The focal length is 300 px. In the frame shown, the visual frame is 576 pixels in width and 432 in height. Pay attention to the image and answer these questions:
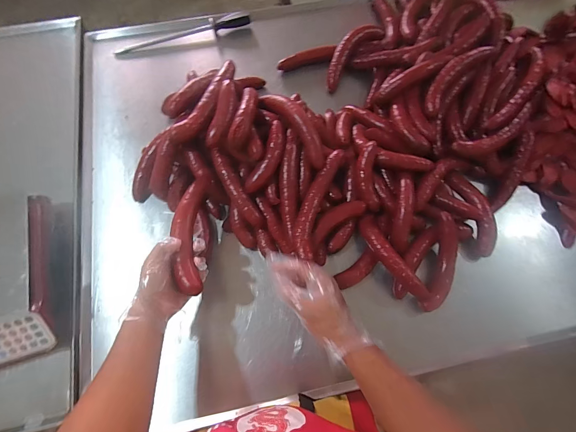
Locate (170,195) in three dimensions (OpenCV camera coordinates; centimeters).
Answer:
(-26.6, -4.7, 67.5)

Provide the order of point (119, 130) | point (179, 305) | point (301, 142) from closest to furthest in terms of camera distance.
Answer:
point (179, 305), point (301, 142), point (119, 130)

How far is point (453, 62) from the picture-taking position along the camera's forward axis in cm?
71.3

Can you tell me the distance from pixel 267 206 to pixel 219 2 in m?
1.910

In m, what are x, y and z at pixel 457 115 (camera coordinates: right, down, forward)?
(0.413, -0.244, 0.723)

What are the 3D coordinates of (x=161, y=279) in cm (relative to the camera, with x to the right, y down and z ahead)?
(-20.9, 10.5, 49.1)

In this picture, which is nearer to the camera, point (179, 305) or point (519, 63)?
point (179, 305)

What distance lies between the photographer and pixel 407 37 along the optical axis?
836 millimetres

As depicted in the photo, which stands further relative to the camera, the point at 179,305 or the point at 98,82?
the point at 98,82

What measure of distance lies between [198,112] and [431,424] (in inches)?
25.96

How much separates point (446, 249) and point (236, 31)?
86.8 cm

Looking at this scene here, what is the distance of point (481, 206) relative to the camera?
2.199 feet

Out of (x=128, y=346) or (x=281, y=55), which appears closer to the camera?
(x=128, y=346)

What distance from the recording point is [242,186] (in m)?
0.654

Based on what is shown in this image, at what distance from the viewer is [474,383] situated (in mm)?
966

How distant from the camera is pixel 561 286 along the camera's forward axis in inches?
27.44

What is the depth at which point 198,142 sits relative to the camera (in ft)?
2.219

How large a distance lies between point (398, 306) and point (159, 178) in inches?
23.49

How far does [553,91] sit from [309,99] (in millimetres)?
600

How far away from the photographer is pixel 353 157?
0.694m

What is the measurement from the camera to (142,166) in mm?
708

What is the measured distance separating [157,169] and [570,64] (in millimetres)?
1018

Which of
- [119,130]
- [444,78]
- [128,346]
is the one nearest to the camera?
[128,346]
